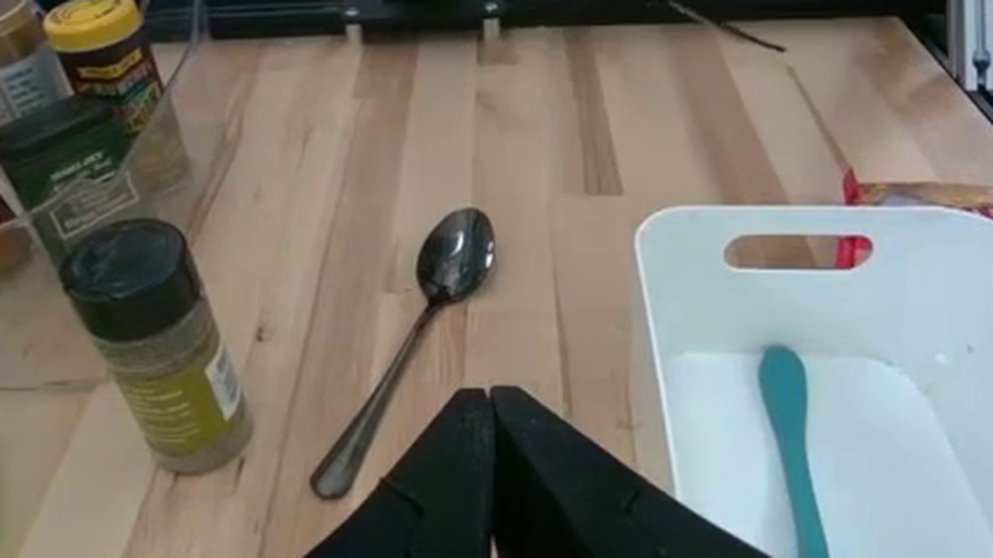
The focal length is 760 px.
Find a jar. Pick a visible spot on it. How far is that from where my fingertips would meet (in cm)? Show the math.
Where the fingertips would meet: at (497, 416), depth: about 11.0 cm
Jar: at (131, 280), depth: about 25.8 cm
Ahead = object depth - fingertip depth = 25.8 - 11.0 = 14.8 cm
Right of the fingertips: about -11.2 cm
Down from the fingertips: about -2.0 cm
Distance = sqrt(ahead^2 + right^2 + down^2) = sqrt(14.8^2 + (-11.2)^2 + (-2.0)^2) = 18.7 cm
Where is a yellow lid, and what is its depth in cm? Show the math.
Pixel: (94, 19)
Edges: (49, 36), (135, 7)
Size in pixels = sqrt((135 - 49)^2 + (36 - 7)^2) = 91 px
Physical size: about 4.6 cm
Distance from the camera = focal length * physical size / size in pixels = 760 * 4.6 / 91 = 38.4 cm
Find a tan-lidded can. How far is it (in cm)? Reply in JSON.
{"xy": [8, 77], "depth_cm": 40.5}
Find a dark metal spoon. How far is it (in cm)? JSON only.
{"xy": [456, 254], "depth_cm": 38.3}
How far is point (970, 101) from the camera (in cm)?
48.7
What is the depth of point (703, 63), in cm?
54.1
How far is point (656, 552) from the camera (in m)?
0.061
